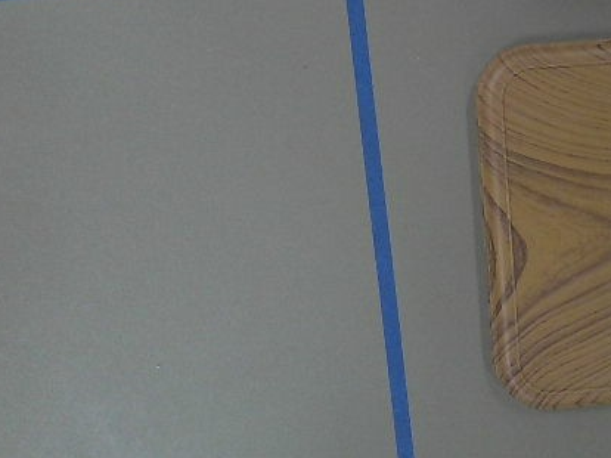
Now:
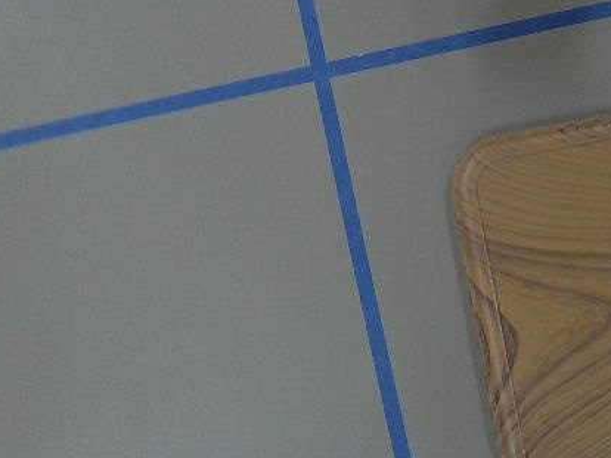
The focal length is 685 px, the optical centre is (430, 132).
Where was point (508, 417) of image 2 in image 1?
[507, 329]
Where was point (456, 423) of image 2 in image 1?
[454, 332]
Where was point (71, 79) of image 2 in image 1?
out of view
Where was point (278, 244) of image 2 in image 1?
[289, 133]
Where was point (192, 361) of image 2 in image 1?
[190, 243]
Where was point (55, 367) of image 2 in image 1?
[47, 235]
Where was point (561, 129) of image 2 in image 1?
[599, 44]
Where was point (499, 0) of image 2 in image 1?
out of view
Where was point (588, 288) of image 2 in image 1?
[605, 212]
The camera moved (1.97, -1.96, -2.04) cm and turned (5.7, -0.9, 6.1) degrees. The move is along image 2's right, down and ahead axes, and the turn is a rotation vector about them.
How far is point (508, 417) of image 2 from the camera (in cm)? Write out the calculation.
Match in image 1: (507, 329)
Lens distortion: small
Corrected for the turn = (507, 329) rotated by (-5.7, 0.9, -6.1) degrees = (546, 395)
Shift in x = 546 - 508 = 38 px
Pixels from centre = 546 - 430 = 116 px
Depth = (focal length * move right - pixels from centre * move ahead) / shift = (685 * 1.97 - 116 * (-2.04)) / 38 = (1349.45 - (-236.64)) / 38 = 1586.09 / 38 = 41.7 cm
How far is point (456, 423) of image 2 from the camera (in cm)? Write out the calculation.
Match in image 1: (454, 332)
Lens distortion: small
Corrected for the turn = (454, 332) rotated by (-5.7, 0.9, -6.1) degrees = (491, 404)
Shift in x = 491 - 456 = 35 px
Pixels from centre = 491 - 430 = 61 px
Depth = (focal length * move right - pixels from centre * move ahead) / shift = (685 * 1.97 - 61 * (-2.04)) / 35 = (1349.45 - (-124.44)) / 35 = 1473.89 / 35 = 42.1 cm
